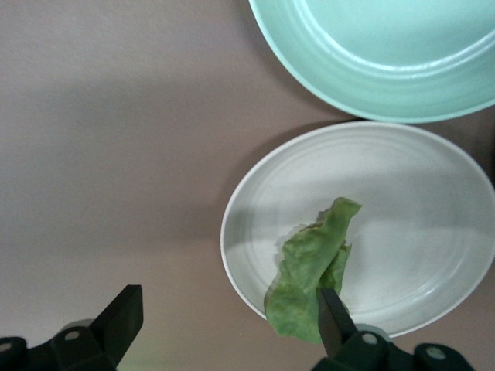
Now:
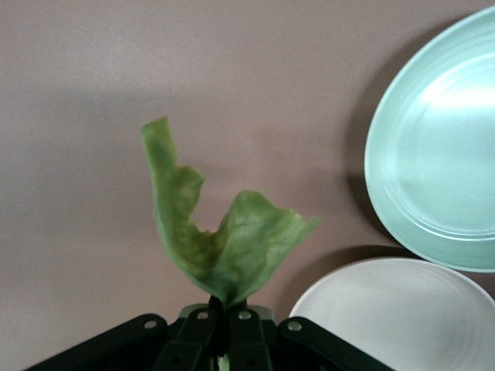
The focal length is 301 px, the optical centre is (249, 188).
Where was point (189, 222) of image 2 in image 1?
moved
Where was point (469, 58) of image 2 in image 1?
out of view
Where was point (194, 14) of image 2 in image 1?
out of view
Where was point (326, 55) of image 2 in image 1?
out of view
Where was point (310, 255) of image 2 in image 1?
[233, 156]
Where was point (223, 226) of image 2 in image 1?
moved
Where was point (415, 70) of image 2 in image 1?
out of view
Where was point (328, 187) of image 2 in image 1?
[226, 54]
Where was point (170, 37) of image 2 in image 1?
out of view
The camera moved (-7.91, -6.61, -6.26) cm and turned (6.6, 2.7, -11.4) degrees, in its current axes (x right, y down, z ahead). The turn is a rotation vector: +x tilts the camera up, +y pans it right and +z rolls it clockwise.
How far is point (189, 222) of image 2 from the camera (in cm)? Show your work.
In image 1: it moved, so can't triangulate
Estimated depth ≈ 13.2 cm
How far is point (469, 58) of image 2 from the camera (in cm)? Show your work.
In image 1: out of view, so can't triangulate
Estimated depth ≈ 21.4 cm
